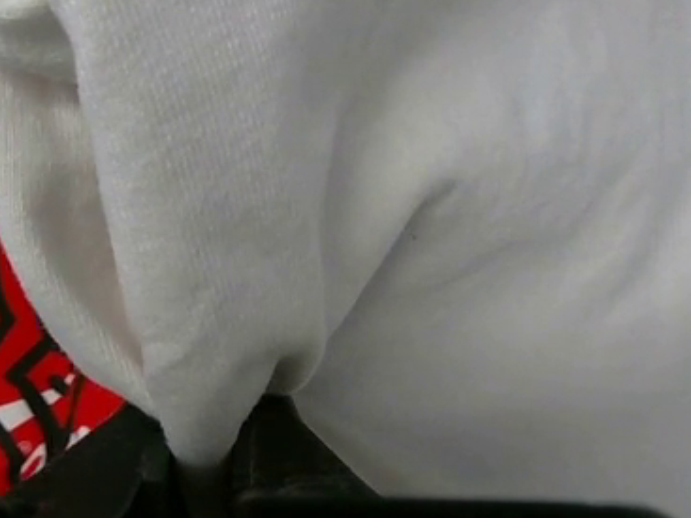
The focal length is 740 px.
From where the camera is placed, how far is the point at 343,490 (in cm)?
7.9

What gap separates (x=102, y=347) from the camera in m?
0.103

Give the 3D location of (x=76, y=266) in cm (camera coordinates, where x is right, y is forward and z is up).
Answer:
(-4.0, 10.5, -0.1)

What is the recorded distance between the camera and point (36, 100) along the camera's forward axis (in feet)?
0.350

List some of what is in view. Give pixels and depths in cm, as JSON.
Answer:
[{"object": "white cloth", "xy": [411, 134], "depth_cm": 17.3}, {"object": "red-printed top tee", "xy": [10, 387], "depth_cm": 30.0}]

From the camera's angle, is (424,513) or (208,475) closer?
(424,513)

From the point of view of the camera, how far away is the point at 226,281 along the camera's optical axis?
0.106 m

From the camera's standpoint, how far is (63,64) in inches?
4.11

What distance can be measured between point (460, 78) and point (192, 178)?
96 mm

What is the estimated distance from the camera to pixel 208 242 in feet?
0.342

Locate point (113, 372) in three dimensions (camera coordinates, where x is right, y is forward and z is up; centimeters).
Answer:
(-3.3, 10.3, -1.6)

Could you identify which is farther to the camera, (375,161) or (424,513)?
(375,161)

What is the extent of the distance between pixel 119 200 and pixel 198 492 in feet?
0.136

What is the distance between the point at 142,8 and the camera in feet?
0.321

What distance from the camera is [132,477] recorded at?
8.2 cm

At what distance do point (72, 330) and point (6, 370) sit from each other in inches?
9.03

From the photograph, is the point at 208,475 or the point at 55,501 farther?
the point at 208,475
